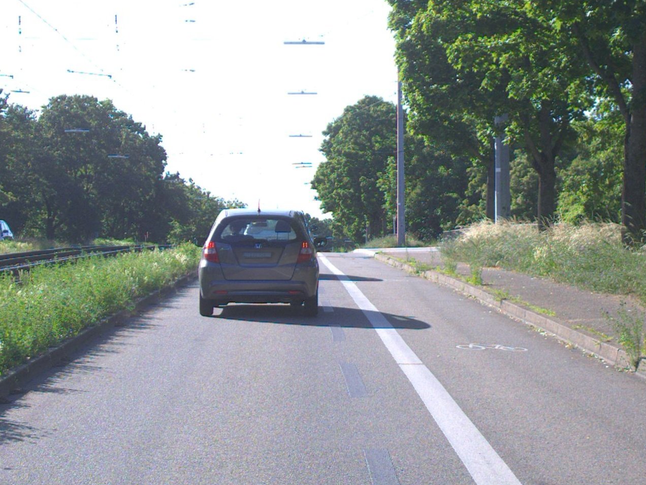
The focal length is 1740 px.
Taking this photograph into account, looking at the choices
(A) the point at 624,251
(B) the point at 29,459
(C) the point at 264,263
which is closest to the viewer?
(B) the point at 29,459

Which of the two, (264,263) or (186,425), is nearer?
(186,425)

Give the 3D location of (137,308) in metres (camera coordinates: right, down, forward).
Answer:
(-2.49, 0.88, 23.33)

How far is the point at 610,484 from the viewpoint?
382 inches

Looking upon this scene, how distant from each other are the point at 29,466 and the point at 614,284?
1913 centimetres

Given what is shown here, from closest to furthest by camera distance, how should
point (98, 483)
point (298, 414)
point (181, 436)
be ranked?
1. point (98, 483)
2. point (181, 436)
3. point (298, 414)

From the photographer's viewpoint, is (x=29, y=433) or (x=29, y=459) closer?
(x=29, y=459)

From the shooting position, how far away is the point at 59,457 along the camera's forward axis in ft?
34.4

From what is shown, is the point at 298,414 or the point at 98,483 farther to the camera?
the point at 298,414

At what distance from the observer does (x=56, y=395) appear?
13.7 meters

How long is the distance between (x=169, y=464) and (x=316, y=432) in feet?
5.24

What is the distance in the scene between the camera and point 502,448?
10.9 meters

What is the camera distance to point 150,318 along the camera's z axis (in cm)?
2302

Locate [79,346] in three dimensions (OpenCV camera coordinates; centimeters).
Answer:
(-242, 103, 1733)

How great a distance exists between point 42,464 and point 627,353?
8911 mm

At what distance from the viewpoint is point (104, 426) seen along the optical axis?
39.0 feet

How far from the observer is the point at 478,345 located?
62.7ft

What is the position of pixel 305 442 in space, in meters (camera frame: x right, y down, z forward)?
(-0.11, 1.26, 11.01)

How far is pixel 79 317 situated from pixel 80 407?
5.77 metres

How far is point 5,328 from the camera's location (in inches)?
588

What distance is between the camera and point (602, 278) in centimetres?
2916

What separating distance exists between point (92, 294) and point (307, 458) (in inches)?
387

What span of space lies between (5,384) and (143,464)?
3380mm
